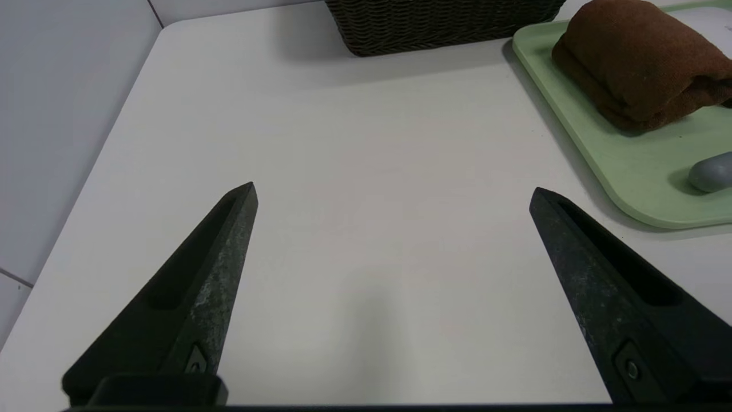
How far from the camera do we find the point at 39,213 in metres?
0.287

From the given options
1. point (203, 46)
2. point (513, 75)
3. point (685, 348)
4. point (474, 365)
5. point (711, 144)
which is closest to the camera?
point (685, 348)

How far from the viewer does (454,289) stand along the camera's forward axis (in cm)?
23.9

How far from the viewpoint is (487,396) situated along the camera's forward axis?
0.201 metres

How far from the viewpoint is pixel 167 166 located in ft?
1.104

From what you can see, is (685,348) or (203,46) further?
(203,46)

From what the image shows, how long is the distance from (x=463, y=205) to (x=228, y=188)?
0.193m

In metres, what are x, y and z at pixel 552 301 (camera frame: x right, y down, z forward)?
(0.118, 0.061, 0.228)

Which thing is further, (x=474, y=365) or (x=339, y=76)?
(x=339, y=76)

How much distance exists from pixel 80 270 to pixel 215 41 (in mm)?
322

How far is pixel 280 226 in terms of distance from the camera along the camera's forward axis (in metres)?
0.283

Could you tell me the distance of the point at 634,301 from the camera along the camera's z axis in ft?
0.247

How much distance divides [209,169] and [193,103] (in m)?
0.108

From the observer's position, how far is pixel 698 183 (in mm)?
256

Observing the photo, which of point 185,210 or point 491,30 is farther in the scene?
point 491,30

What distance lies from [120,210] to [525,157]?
0.339 m

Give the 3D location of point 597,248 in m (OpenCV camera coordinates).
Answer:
(0.058, 0.011, 0.090)

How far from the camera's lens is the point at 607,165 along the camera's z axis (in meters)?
0.283

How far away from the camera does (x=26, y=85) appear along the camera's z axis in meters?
0.293

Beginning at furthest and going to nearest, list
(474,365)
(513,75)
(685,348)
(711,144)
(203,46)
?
(203,46)
(513,75)
(711,144)
(474,365)
(685,348)

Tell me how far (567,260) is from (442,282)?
14.8 centimetres

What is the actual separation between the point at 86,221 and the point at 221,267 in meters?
0.292

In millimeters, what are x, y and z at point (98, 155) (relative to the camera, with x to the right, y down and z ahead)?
(-260, -47, 360)
